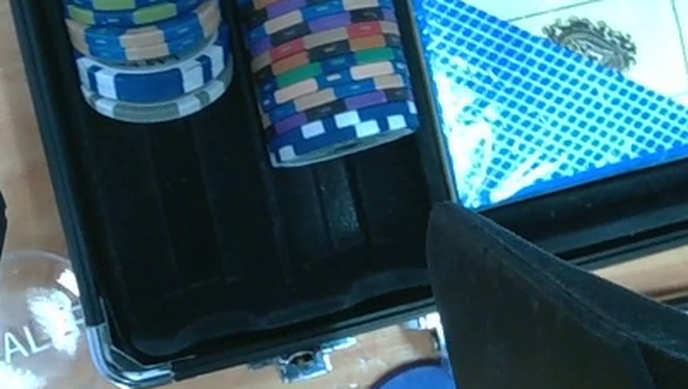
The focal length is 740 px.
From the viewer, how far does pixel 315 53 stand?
0.576 feet

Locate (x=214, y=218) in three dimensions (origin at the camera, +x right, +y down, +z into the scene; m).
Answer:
(-0.037, 0.007, 0.210)

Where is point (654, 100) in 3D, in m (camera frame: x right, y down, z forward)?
(0.084, -0.027, 0.218)

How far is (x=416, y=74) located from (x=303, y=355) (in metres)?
0.08

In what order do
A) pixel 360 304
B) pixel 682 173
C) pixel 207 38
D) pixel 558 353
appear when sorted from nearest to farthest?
pixel 558 353 < pixel 207 38 < pixel 360 304 < pixel 682 173

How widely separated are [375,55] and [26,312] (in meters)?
0.12

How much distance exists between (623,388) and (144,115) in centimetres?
12.3

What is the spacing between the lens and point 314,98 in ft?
0.58

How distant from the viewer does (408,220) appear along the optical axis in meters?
0.22

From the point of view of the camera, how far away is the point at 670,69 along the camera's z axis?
0.22 metres

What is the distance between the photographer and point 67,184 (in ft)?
0.57

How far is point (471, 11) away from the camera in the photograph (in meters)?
0.20

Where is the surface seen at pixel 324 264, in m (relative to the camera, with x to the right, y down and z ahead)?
(-0.006, 0.019, 0.209)

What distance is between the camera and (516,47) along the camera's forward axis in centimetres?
20.8

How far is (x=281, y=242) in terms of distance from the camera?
0.20m

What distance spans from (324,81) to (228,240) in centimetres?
6.0

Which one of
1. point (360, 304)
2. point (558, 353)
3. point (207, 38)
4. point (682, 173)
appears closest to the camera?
point (558, 353)

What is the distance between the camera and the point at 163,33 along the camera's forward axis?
0.17m

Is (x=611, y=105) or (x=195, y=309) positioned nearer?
(x=195, y=309)

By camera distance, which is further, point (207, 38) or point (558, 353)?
point (207, 38)

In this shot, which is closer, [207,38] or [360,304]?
[207,38]

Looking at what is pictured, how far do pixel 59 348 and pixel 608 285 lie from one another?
0.512 ft
